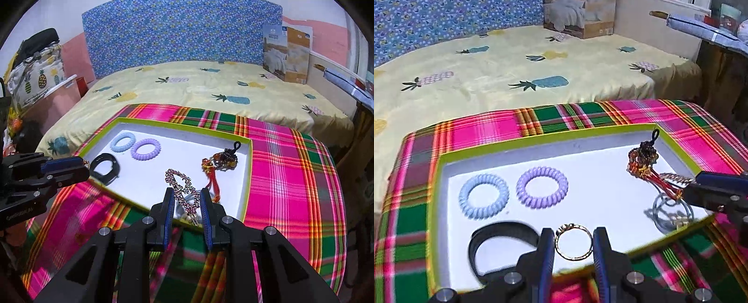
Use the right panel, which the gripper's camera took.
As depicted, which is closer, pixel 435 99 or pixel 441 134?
pixel 441 134

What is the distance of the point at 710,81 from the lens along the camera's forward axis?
2.638 ft

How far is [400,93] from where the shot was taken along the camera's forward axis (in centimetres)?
59.8

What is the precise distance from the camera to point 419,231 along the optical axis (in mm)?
177

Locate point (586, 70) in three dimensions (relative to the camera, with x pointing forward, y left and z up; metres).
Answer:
(0.748, -0.085, 0.283)

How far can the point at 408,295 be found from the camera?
0.13 metres

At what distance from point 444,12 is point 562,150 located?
4.009 ft

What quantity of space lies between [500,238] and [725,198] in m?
0.18

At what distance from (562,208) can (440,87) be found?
24.34 inches

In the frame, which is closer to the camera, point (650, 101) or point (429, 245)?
point (429, 245)

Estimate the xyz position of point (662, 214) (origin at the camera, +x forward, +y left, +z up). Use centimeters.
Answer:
(21.0, -10.4, -6.4)

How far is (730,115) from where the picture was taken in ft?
3.46

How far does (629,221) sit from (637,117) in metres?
0.21

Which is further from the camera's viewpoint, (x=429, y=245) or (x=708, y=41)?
(x=708, y=41)

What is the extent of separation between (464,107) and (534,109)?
0.24m

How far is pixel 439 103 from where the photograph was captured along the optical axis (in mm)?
532

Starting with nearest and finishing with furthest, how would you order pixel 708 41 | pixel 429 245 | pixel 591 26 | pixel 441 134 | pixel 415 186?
pixel 429 245
pixel 415 186
pixel 441 134
pixel 708 41
pixel 591 26

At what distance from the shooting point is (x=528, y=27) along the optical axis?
1.34 m

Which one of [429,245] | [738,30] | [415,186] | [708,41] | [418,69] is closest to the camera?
[429,245]

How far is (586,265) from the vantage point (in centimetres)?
13.9

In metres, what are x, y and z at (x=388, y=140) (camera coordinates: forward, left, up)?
(0.399, 0.386, 0.036)

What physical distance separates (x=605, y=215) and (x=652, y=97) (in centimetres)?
68.8

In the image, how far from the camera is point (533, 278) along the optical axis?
73 millimetres
